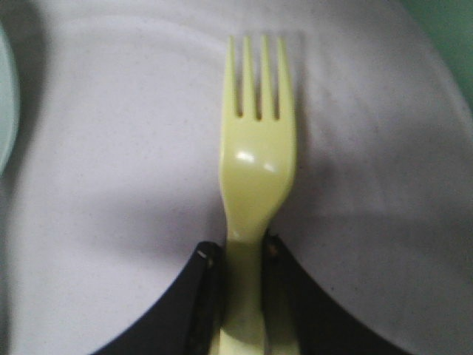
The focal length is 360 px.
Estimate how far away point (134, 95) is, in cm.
12.0
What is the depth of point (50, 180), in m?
0.130
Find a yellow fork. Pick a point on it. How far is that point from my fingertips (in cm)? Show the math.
Where the fingertips would meet: pixel (243, 268), depth ≈ 11.7 cm
Yellow fork: pixel (259, 142), depth ≈ 11.0 cm
Ahead = object depth - fingertip depth = 11.0 - 11.7 = -0.7 cm
Right of the fingertips ≈ 0.5 cm
Down from the fingertips ≈ -4.0 cm
Straight-line distance = √(ahead² + right² + down²) = √((-0.7)² + 0.5² + (-4.0)²) = 4.1 cm
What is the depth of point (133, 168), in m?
0.125
